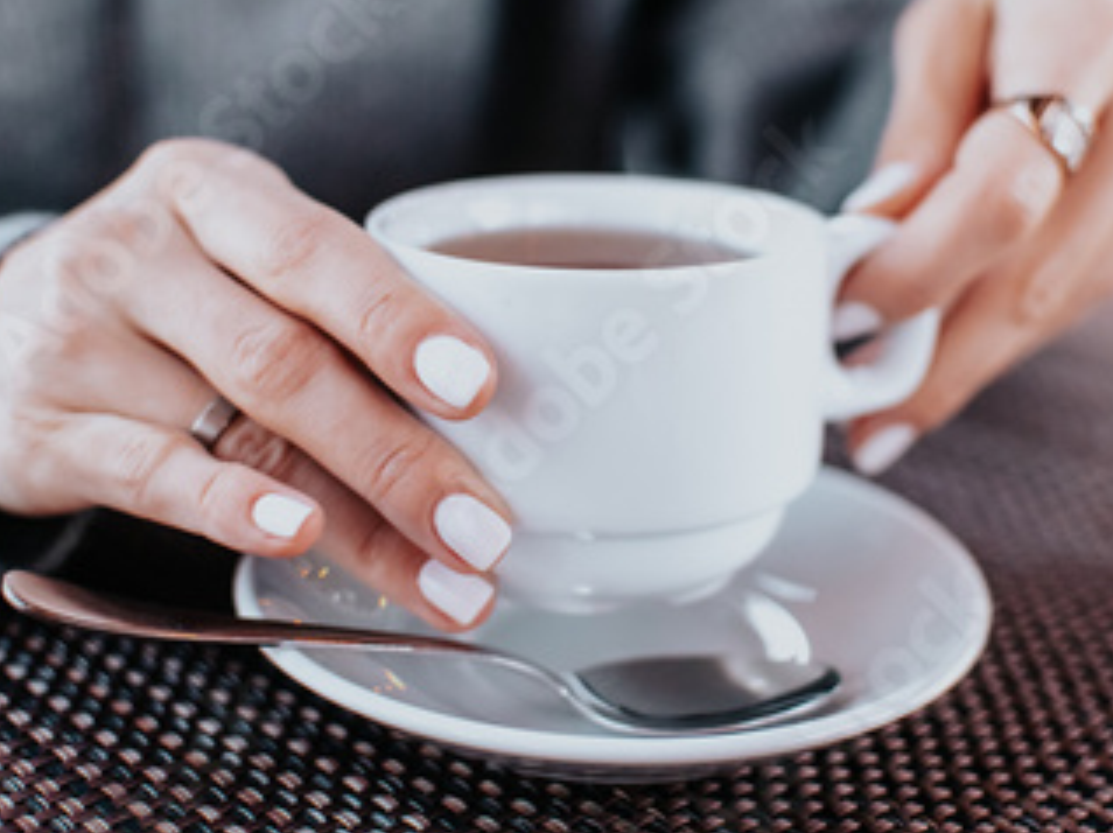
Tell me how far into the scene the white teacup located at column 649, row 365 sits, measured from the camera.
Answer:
About 36.6 cm
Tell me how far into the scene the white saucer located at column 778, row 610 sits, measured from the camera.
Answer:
About 41.8 cm
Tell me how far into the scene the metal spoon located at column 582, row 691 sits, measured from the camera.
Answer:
About 37.0 cm
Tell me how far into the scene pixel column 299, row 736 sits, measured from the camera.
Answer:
About 35.8 cm
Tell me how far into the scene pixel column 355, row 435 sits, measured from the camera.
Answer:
About 37.1 cm
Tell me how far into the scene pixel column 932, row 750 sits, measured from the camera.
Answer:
About 37.1 cm
